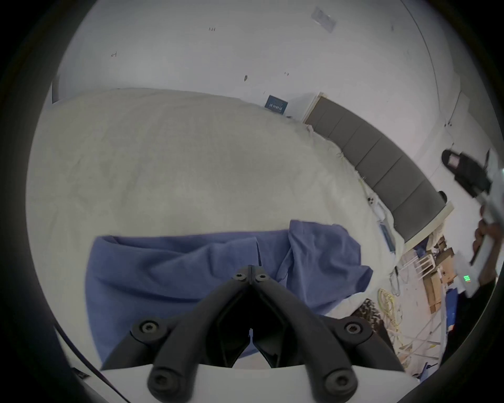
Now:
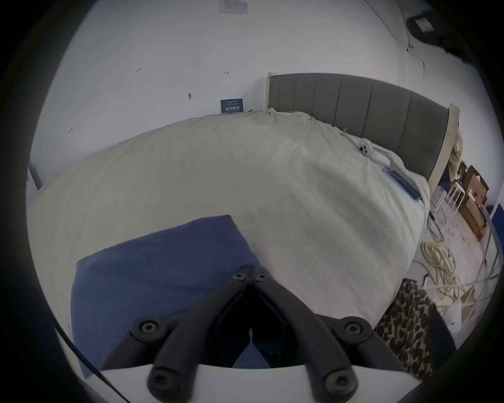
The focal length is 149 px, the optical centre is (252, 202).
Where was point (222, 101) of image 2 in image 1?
[270, 97]
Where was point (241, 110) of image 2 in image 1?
[282, 112]
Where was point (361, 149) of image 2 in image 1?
[368, 199]
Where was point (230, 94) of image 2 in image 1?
[280, 94]
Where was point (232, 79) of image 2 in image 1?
[288, 82]
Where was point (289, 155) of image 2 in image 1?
[325, 185]
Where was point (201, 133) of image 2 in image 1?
[256, 127]
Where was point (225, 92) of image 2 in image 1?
[276, 91]
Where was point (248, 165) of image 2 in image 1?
[300, 182]
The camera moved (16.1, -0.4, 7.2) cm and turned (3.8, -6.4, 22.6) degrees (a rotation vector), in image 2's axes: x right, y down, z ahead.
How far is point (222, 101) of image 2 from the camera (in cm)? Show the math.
Same point in image 1: (270, 97)
Lens distortion: too large to triangulate
Estimated depth ≈ 93.6 cm
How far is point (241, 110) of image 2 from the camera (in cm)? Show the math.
Same point in image 1: (282, 112)
Lens distortion: too large to triangulate
Estimated depth ≈ 104.1 cm
